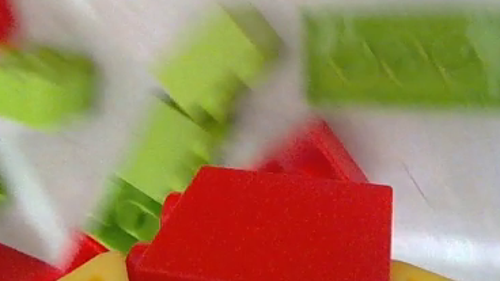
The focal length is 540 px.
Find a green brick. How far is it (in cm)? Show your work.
Pixel: (451, 57)
Edges: (410, 12), (410, 105)
Size in pixels = 105 - 12 = 93 px
Physical size ≈ 2.9 cm
Distance from the camera = focal length * physical size / size in pixels = 540 * 2.9 / 93 = 16.8 cm
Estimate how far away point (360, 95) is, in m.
0.172
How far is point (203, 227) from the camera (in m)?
0.083
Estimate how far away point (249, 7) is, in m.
0.188
